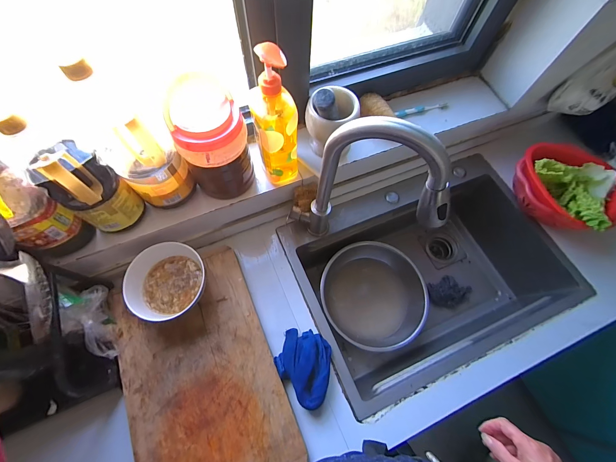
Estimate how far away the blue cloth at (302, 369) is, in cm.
54.2
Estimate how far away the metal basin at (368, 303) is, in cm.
76.8
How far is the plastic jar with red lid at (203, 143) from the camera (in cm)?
51.7
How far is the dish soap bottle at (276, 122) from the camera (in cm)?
49.7
